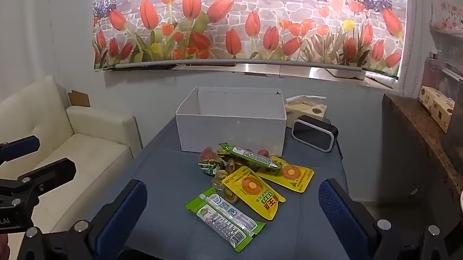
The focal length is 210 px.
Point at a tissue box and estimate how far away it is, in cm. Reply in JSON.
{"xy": [299, 105], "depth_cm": 64.7}
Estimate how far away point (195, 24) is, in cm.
73.5
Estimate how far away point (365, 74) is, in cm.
78.0
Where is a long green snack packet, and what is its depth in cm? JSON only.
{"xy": [232, 223], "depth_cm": 36.0}
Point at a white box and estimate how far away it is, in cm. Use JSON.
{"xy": [224, 110], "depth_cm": 72.8}
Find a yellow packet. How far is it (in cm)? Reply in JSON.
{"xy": [243, 181], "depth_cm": 42.2}
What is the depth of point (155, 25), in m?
0.76
